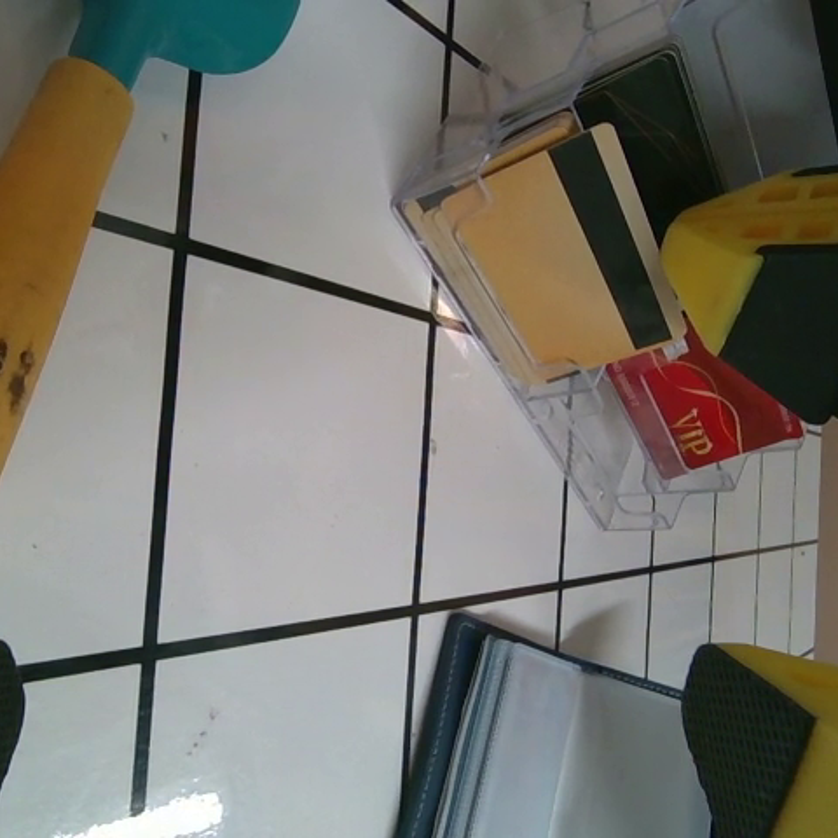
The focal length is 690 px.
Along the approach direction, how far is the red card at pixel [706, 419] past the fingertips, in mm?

193 millimeters

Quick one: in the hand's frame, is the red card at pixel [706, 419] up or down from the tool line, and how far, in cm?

Down 5.6 centimeters

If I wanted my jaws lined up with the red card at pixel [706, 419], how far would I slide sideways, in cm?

Right 15.1 centimeters

